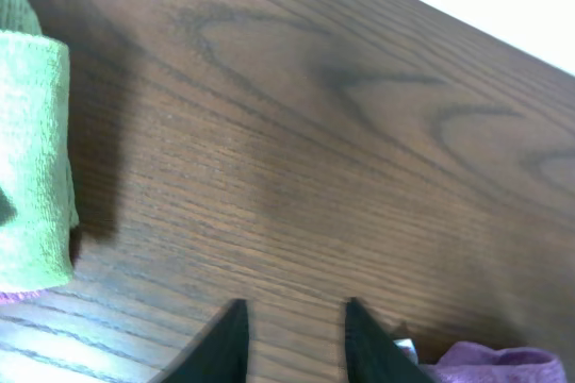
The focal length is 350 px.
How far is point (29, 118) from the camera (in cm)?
14.3
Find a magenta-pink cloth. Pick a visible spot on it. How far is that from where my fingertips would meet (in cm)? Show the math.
Where the fingertips would meet: pixel (286, 314), depth ≈ 9.5 cm
Magenta-pink cloth: pixel (473, 363), depth ≈ 24.2 cm
Ahead = object depth − fingertip depth = 24.2 − 9.5 = 14.7 cm
Right of the fingertips ≈ 13.0 cm
Down from the fingertips ≈ 8.7 cm
Distance = √(ahead² + right² + down²) = √(14.7² + 13.0² + 8.7²) = 21.5 cm
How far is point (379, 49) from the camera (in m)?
0.277
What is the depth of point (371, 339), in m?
0.069
